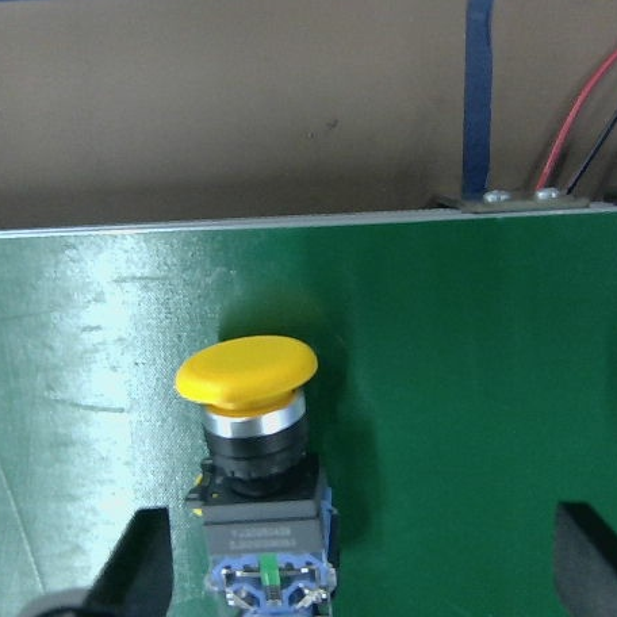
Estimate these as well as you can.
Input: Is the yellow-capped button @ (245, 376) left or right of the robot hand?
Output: In the photo, the yellow-capped button @ (245, 376) is found to the left of the gripper.
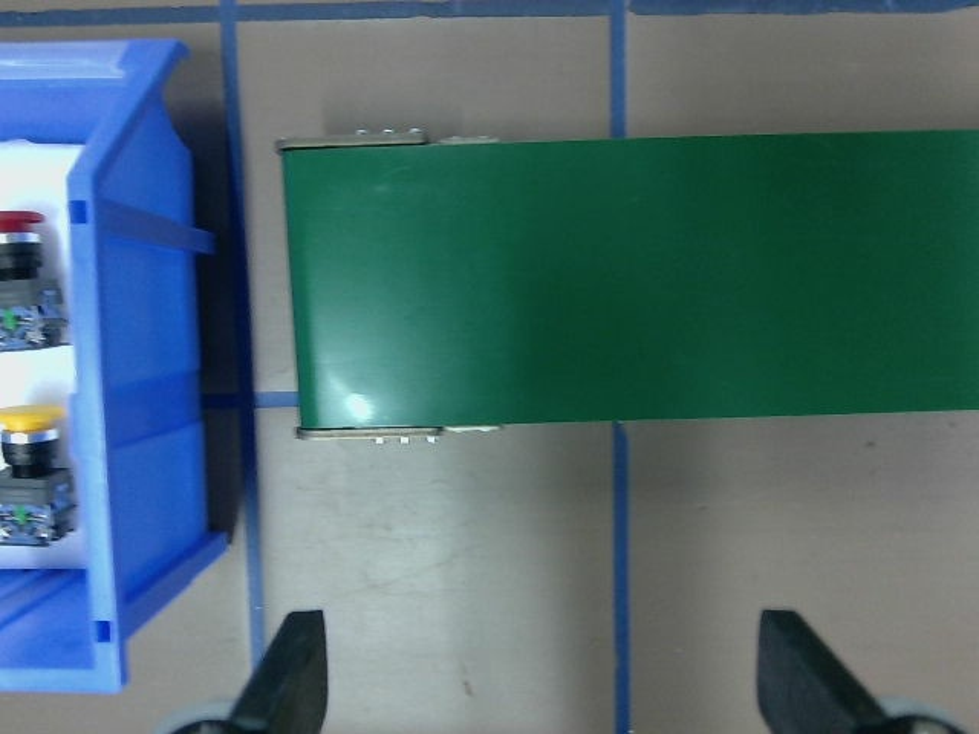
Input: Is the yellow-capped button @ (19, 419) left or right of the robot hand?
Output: In the photo, the yellow-capped button @ (19, 419) is found to the left of the gripper.
